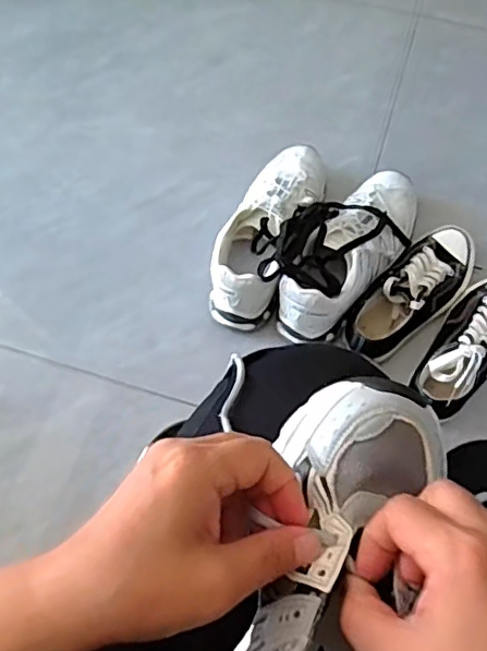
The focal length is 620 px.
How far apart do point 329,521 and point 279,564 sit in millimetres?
34

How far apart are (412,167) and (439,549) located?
785 millimetres

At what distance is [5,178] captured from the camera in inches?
38.11

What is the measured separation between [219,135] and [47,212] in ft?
0.954

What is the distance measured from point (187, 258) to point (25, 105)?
0.400 m

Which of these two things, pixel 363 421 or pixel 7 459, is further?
pixel 7 459

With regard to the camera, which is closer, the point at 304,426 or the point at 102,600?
the point at 102,600

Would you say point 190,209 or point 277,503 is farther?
point 190,209

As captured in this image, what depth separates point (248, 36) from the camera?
106.9 centimetres

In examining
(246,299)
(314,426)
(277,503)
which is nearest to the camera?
(277,503)

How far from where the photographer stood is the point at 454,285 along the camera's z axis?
0.848m

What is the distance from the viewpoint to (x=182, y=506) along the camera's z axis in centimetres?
26.5

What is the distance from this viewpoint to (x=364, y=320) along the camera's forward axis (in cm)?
84.7

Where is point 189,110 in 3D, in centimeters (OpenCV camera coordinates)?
(-8.9, -35.4, 100.1)

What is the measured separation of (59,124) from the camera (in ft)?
3.302

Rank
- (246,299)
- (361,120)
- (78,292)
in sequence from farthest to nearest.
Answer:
(361,120), (78,292), (246,299)

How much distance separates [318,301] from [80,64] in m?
0.633

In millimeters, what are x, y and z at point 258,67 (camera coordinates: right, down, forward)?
(26, -445, 1033)

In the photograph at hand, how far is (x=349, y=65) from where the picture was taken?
1028 millimetres

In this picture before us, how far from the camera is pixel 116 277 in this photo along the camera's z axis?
2.955 feet

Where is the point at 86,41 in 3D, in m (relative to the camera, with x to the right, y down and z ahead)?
(-0.279, -0.505, 1.080)

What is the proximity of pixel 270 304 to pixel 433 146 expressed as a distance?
1.280 ft

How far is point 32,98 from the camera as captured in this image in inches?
40.28
